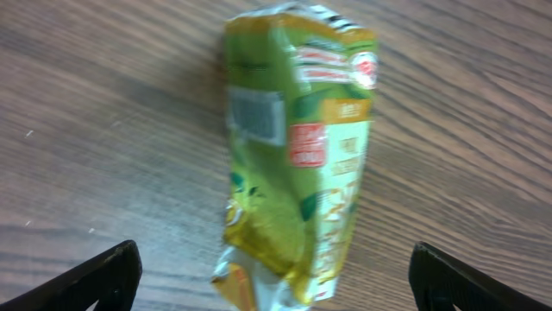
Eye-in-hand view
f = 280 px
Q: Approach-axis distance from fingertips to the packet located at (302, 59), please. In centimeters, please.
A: Close to 2.4 centimeters.
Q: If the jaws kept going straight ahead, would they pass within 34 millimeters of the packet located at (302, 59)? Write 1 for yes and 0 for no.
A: 0
